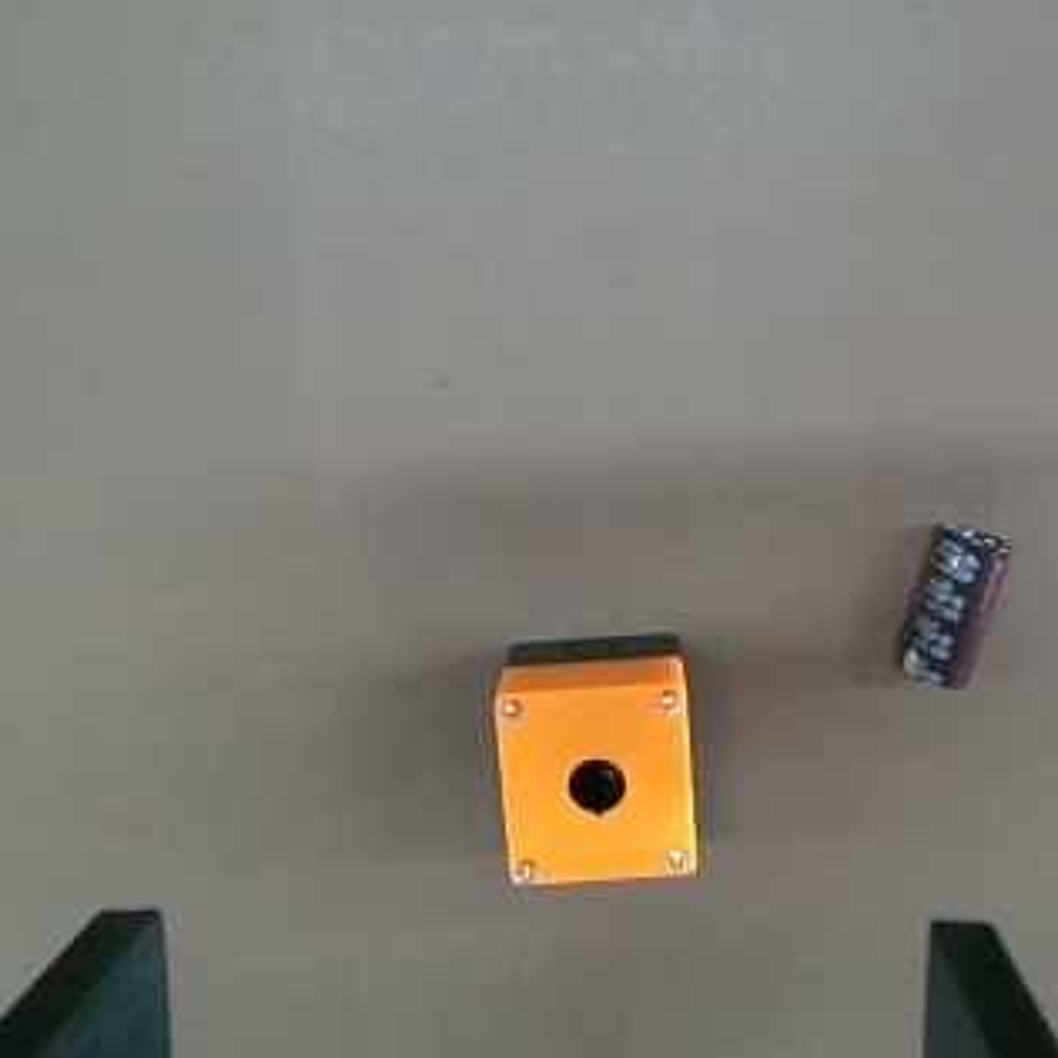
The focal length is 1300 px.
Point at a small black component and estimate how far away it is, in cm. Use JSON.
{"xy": [965, 560], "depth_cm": 51.6}
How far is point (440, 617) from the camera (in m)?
0.539
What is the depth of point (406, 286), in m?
0.511
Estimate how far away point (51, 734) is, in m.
0.547
